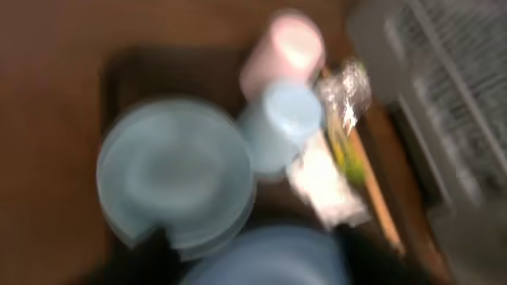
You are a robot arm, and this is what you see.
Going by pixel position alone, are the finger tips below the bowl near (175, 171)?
Yes.
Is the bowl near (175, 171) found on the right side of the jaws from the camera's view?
No.
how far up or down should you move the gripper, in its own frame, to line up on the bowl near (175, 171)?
Move 0.061 m down.
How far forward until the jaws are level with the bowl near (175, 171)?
Still 0.138 m.
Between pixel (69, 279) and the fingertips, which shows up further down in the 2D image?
Pixel (69, 279) is further down in the 2D image.
